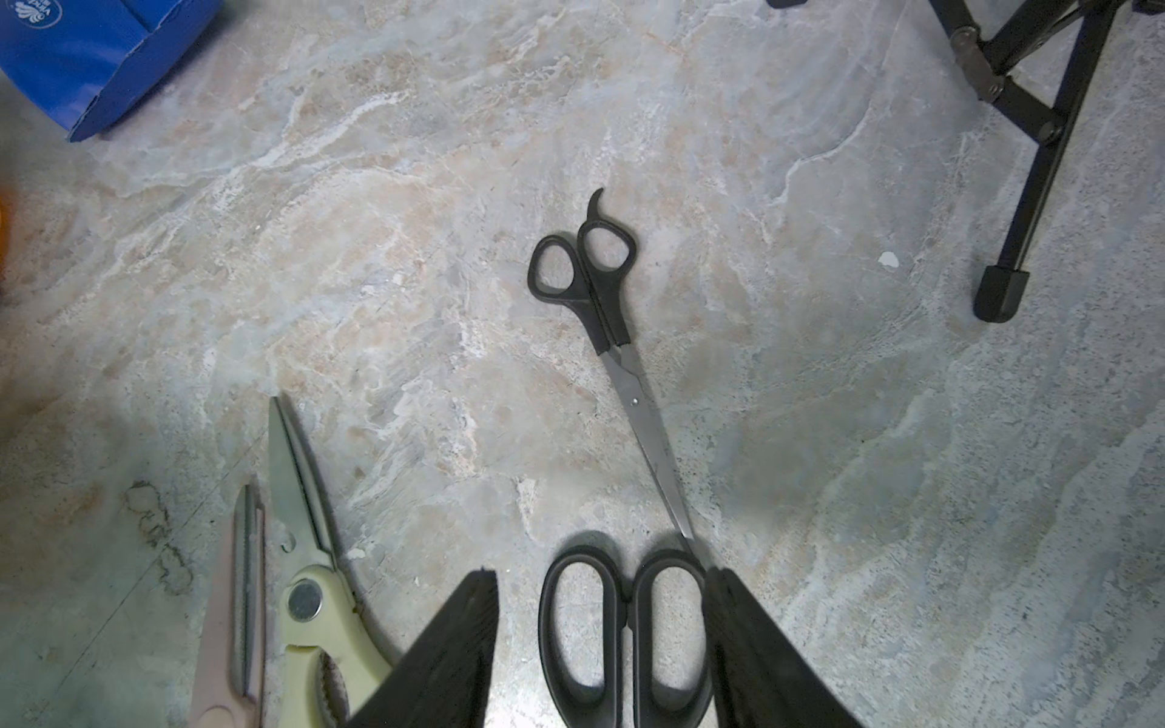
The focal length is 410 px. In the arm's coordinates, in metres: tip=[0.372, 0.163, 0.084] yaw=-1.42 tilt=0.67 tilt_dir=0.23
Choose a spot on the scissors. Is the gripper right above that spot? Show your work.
Scissors: pixel (588, 296)
Going straight down, the gripper lands at: (605, 528)
Gap right in the image ≈ -0.007 m
Gap up in the image ≈ 0.096 m
Image right, in the arm's axes = (cos(yaw), sin(yaw)) = (cos(-1.42), sin(-1.42)) = (0.150, -0.989)
Image up, in the arm's axes = (-sin(yaw), cos(yaw)) = (0.989, 0.150)
Move = gap right × image right + gap up × image up = -0.007 × (0.150, -0.989) + 0.096 × (0.989, 0.150) = (0.094, 0.021) m
Target = tip + move = (0.372, 0.163) + (0.094, 0.021) = (0.466, 0.184) m
Length of the move = √(0.094² + 0.021²) = 0.096 m
Lined up (within 0.02 m)? 0.096 ≥ 0.02, so no
